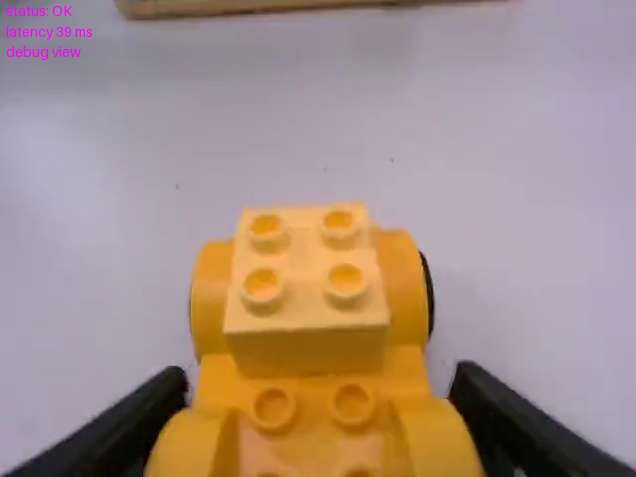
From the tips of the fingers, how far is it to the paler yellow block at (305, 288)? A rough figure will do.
~31 millimetres

